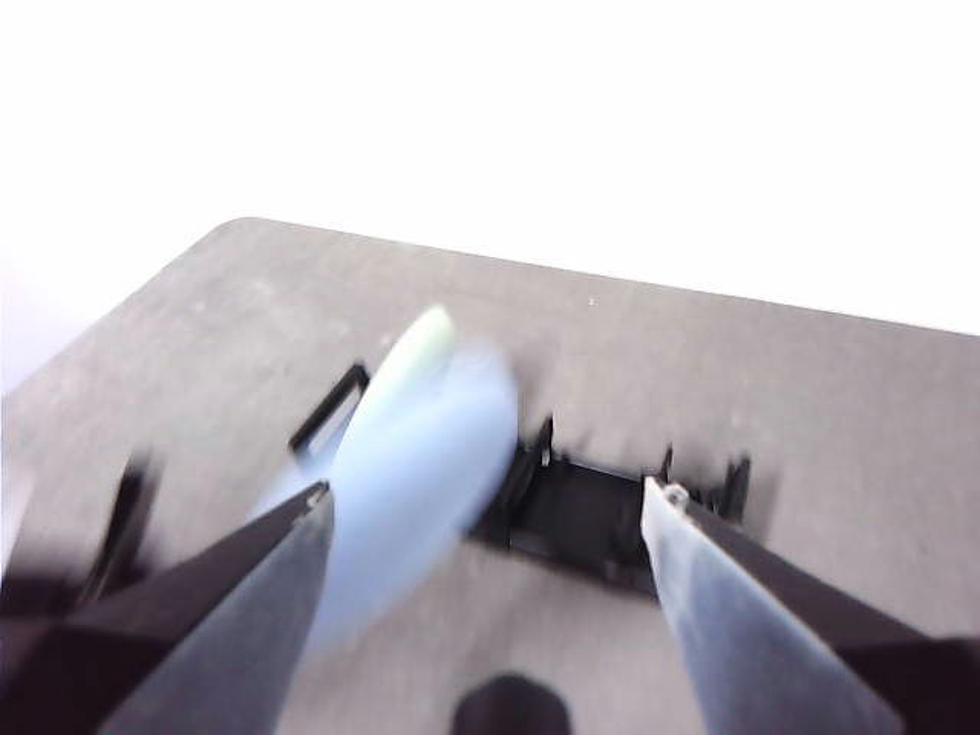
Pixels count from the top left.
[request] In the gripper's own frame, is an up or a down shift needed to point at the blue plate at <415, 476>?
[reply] down
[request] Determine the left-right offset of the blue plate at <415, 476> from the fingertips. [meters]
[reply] left: 0.055 m
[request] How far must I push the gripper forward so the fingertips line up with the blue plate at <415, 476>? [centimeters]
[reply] approx. 27.6 cm
